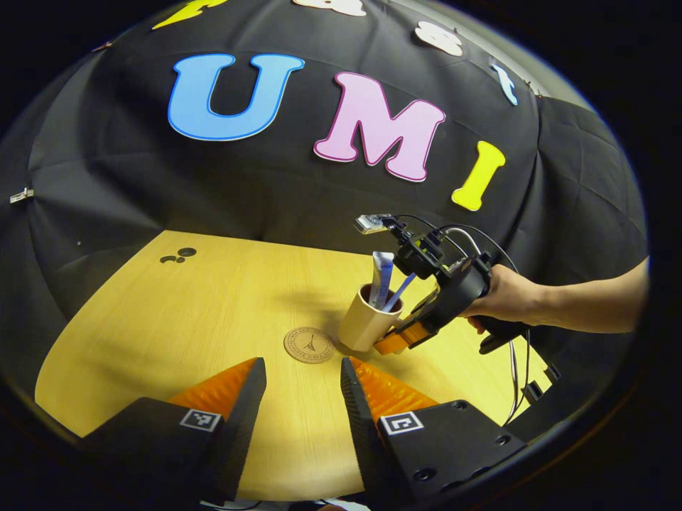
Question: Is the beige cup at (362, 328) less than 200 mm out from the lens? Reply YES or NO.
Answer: NO.

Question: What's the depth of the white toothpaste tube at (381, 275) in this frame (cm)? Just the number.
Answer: 29.3

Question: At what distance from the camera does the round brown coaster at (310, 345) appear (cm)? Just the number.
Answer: 36.1

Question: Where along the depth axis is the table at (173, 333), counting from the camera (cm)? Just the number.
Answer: 27.5

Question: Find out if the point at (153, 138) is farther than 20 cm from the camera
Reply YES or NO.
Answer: YES.

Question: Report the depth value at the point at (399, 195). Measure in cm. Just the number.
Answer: 68.2

